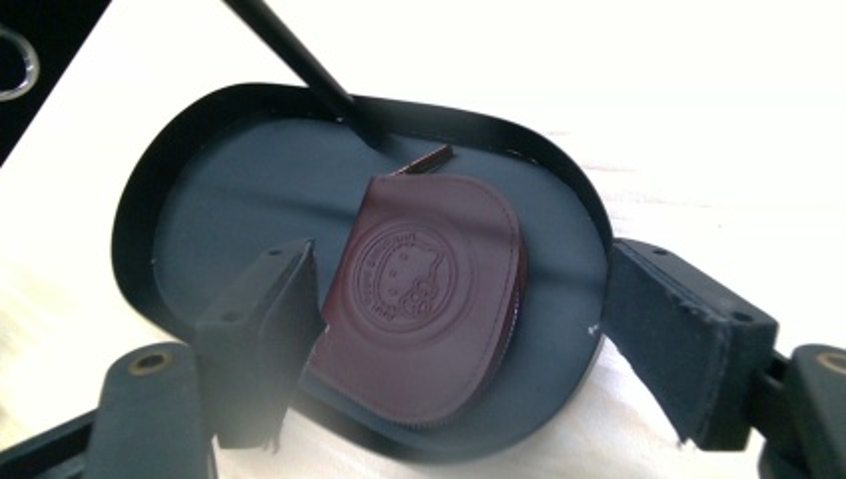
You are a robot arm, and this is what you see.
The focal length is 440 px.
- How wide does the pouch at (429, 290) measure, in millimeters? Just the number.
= 83
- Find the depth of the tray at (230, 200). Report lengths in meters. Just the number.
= 0.280
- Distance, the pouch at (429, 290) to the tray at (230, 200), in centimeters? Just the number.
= 16.7
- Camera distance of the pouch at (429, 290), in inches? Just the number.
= 7.2
